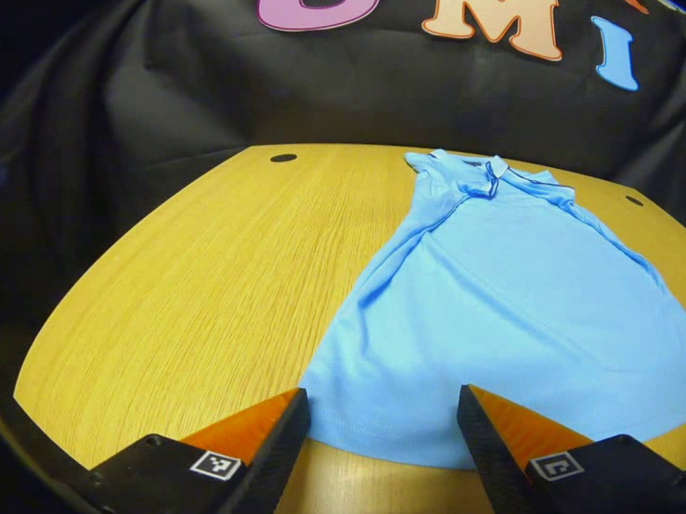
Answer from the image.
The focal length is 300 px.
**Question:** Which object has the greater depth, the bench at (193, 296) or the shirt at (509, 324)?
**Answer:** I think the bench.

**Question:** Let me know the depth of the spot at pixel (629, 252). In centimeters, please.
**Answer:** The camera is 25.8 cm from the spot at pixel (629, 252).

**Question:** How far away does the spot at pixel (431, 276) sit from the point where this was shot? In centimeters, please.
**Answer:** Its depth is about 25.0 cm.

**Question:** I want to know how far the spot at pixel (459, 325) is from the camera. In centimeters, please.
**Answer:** 20.2 cm or so.

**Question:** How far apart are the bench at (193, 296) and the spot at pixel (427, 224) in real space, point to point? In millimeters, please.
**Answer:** 252 mm or so.

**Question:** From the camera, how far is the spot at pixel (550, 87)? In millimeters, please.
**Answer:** Maybe 453 mm.

